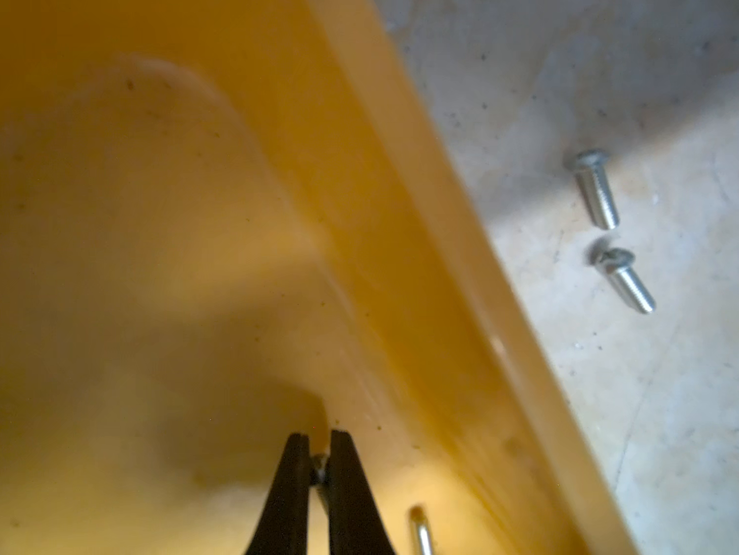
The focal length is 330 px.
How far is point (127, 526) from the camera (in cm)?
10.4
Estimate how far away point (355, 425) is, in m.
0.104
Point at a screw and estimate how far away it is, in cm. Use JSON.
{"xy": [587, 164], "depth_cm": 10.1}
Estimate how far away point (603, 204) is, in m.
0.103
